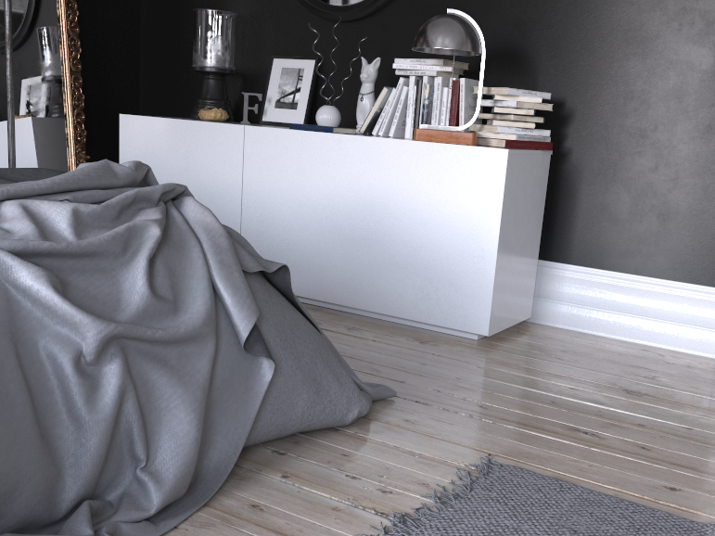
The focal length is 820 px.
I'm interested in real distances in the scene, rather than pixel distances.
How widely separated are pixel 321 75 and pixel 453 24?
986 mm

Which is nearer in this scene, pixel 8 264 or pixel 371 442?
pixel 8 264

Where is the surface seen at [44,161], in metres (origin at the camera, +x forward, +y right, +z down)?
(4.87, -1.82, -0.61)

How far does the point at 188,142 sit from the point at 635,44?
2.35 meters

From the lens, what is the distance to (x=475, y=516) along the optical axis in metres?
2.06

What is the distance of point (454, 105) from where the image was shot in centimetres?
401

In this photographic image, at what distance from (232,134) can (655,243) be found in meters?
2.21

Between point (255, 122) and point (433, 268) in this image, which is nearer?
point (433, 268)

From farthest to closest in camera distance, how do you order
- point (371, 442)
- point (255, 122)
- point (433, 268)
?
point (255, 122), point (433, 268), point (371, 442)

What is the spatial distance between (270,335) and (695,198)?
236 cm

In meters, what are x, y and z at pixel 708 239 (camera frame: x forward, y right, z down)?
(3.78, 1.63, -0.13)

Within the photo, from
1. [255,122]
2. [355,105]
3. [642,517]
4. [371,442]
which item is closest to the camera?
[642,517]

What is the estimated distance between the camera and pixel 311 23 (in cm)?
482

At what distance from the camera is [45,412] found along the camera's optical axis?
183 cm

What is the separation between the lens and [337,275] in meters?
4.13

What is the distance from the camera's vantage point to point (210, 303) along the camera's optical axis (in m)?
2.20

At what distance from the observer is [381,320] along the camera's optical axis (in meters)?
4.07

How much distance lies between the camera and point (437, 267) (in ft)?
12.5

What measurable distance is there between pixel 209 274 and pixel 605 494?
125 centimetres

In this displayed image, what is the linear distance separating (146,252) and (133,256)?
47 millimetres

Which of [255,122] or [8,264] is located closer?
[8,264]

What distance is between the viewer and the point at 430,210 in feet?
12.5

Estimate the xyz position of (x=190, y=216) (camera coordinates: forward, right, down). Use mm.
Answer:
(2426, -486, -149)
